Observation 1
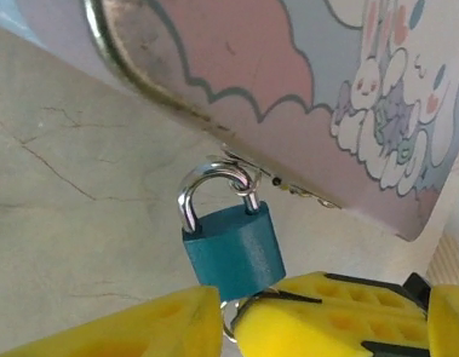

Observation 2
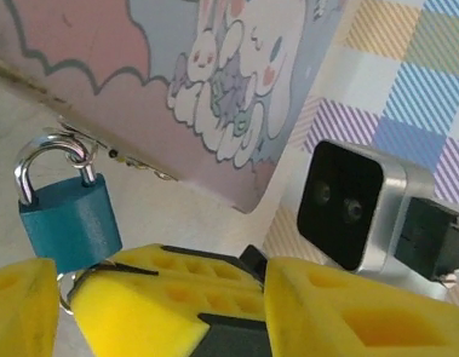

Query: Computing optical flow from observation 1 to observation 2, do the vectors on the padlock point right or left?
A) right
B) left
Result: B)
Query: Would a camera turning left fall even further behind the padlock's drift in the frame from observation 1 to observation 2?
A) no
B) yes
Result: A)
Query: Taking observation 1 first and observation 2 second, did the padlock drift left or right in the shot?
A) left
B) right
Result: A)
